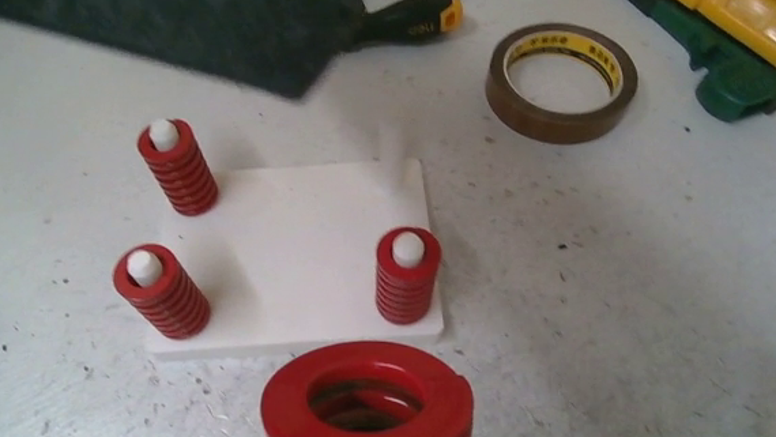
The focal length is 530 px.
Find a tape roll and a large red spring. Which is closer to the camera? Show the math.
Tape roll: at (539, 123), depth ≈ 34.2 cm
Large red spring: at (366, 421), depth ≈ 9.7 cm
Comparison: 9.7 < 34.2
Answer: large red spring
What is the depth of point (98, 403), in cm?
27.7
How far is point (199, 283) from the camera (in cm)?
29.8
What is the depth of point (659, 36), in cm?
39.7
